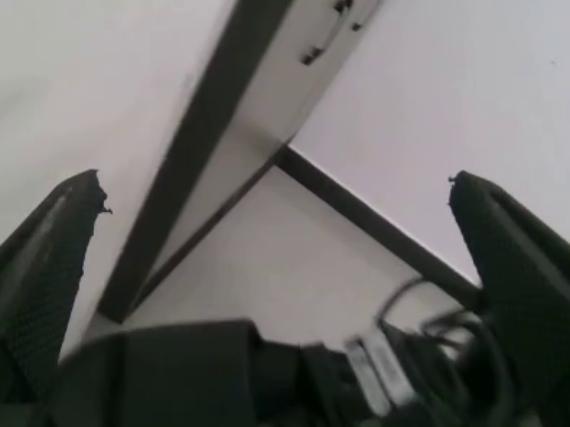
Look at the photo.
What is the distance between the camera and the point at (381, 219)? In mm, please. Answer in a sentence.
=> The point at (381, 219) appears at a camera distance of 1276 mm.
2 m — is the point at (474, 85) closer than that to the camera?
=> Yes
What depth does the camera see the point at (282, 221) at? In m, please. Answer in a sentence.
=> The depth of the point at (282, 221) is 1.174 m.
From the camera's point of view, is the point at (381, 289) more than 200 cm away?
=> No
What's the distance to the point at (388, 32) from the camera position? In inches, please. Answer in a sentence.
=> The camera is separated from the point at (388, 32) by 40.7 in.
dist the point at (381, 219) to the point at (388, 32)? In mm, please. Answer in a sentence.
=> Going straight from the point at (381, 219) to the point at (388, 32) covers 480 mm.
